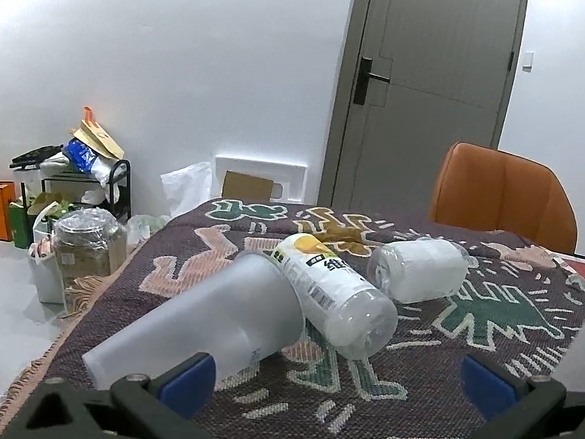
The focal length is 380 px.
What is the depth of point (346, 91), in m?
1.62
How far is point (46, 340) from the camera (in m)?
1.10
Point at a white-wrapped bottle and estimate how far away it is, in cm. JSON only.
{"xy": [347, 310], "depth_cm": 29.4}
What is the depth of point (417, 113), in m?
1.69
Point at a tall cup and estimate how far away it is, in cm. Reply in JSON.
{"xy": [240, 315], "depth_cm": 24.5}
